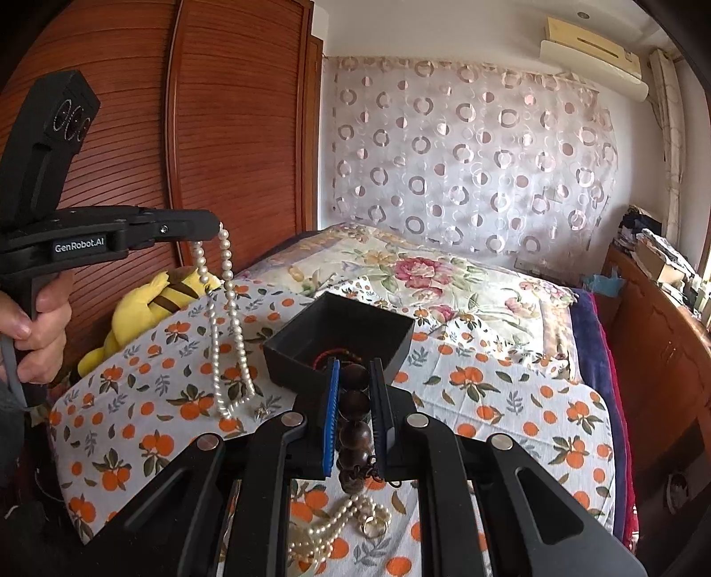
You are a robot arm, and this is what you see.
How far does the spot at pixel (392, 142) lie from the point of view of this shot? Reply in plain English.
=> I'd say 185.8 cm.
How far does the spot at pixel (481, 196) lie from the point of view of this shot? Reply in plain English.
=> I'd say 175.0 cm.
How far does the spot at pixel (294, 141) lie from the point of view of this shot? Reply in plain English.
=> I'd say 118.3 cm.
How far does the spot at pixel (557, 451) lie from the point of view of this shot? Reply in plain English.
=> I'd say 20.4 cm.
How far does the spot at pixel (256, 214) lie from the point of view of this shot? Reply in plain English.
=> I'd say 113.0 cm.
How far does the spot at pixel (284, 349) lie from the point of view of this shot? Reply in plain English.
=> I'd say 31.0 cm.
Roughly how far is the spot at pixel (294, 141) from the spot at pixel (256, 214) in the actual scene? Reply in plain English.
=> My estimate is 43.3 cm.
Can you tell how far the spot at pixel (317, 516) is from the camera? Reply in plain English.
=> Estimated at 17.2 cm.
